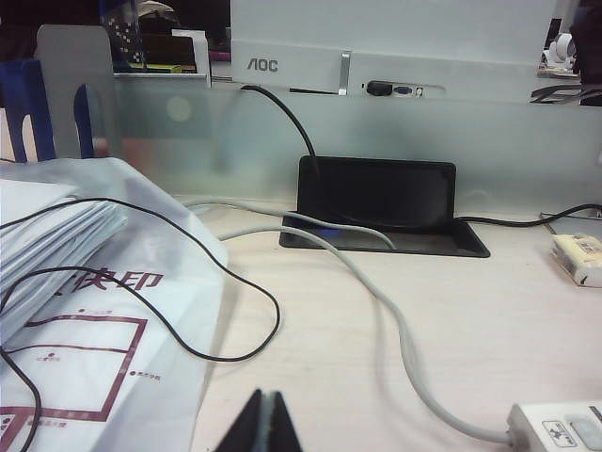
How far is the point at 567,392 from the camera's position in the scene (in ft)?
1.09

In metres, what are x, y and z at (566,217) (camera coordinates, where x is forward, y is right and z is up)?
(0.640, 0.384, 0.014)

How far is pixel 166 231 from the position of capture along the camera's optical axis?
0.45 metres

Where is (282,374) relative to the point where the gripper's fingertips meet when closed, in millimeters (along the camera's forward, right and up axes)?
(241, -11, -78)

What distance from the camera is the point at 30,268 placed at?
328 millimetres

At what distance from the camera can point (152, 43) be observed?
79.2 centimetres

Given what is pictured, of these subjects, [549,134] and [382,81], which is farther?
[382,81]

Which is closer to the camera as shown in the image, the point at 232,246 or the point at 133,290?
the point at 133,290

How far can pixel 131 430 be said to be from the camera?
26.8 cm

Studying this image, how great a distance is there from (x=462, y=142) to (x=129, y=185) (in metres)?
0.45

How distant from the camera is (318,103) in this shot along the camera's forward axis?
1.959 ft

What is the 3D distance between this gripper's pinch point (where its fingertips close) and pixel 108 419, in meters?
0.22

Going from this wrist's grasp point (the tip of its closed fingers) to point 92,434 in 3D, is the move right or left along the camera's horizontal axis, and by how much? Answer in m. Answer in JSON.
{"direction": "left", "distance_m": 0.119}

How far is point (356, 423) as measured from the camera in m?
0.30

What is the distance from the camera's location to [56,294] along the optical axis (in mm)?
365

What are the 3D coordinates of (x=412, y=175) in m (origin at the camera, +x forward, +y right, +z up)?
(0.613, 0.148, 0.074)

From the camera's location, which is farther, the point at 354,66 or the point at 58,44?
the point at 354,66

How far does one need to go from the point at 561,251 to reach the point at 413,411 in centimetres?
31.9

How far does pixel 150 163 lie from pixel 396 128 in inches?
14.48

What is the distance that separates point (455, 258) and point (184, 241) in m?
0.32

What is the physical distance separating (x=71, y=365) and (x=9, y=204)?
19.1cm

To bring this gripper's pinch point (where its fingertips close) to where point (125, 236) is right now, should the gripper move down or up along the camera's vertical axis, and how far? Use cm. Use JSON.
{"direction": "up", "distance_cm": 2.8}

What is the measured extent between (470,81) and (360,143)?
24.1 centimetres

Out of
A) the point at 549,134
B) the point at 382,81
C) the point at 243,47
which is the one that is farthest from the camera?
the point at 243,47

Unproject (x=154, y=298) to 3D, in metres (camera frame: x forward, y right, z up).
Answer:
(0.368, -0.133, -0.062)

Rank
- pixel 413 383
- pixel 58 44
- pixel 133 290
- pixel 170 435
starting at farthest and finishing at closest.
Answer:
pixel 58 44
pixel 133 290
pixel 413 383
pixel 170 435

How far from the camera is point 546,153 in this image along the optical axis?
2.036 feet
